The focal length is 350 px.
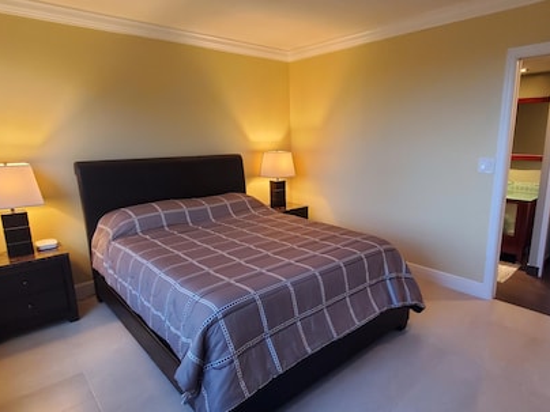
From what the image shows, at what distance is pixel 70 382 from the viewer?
82.8 inches

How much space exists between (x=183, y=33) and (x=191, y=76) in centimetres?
38

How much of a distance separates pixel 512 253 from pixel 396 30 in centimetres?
264

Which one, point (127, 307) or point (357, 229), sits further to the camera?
point (357, 229)

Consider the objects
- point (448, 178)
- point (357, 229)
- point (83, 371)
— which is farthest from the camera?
point (357, 229)

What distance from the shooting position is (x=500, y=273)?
128 inches

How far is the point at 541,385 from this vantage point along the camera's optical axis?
1.78 meters

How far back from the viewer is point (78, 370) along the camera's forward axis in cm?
221

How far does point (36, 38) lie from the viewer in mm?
2758

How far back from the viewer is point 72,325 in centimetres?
274

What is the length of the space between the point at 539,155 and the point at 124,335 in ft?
14.6

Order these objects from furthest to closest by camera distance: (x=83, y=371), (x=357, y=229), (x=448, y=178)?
(x=357, y=229) > (x=448, y=178) > (x=83, y=371)

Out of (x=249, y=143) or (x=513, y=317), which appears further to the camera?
(x=249, y=143)

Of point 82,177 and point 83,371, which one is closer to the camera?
point 83,371

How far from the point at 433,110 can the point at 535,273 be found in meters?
1.97

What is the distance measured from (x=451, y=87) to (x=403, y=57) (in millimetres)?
542

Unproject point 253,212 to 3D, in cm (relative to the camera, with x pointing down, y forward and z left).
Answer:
(7, 340, 19)

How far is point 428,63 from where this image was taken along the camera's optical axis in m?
2.84

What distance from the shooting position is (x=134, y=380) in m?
2.09

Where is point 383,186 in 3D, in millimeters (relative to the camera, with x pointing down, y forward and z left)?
(-195, 3419, -1114)

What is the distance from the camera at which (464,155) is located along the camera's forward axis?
2734 millimetres

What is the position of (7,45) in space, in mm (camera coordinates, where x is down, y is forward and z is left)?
(-1139, 2673, 1870)

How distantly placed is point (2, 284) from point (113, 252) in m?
0.68
